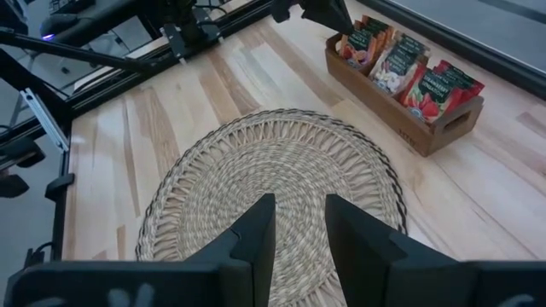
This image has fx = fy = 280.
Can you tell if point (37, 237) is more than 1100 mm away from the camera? No
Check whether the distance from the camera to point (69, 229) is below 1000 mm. Yes
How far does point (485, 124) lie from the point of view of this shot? 369 mm
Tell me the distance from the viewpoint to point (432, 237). 312 mm
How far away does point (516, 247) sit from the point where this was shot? 285 mm
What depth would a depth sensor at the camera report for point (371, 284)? 67 mm
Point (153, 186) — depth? 479 mm
